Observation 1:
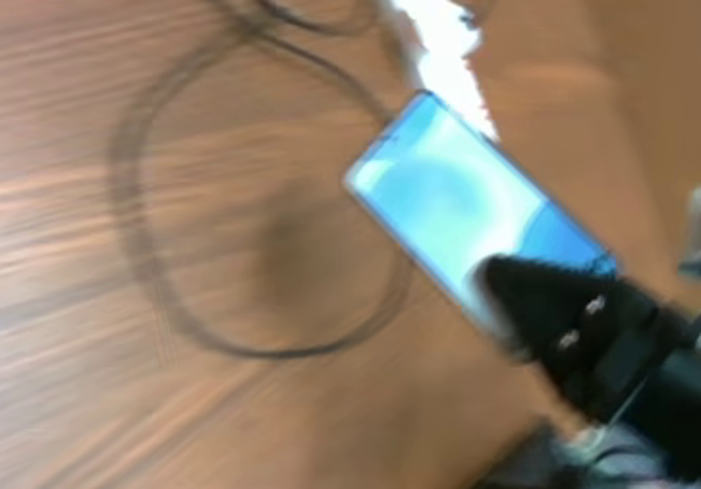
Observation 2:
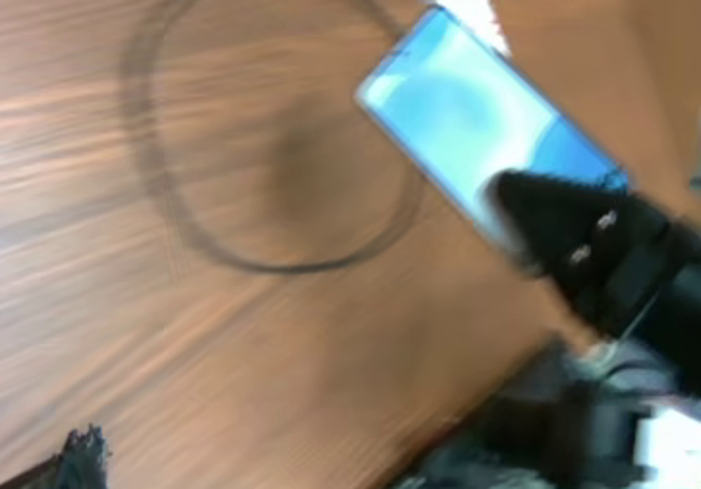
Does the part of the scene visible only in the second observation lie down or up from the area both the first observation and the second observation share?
Down

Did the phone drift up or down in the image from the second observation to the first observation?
Down

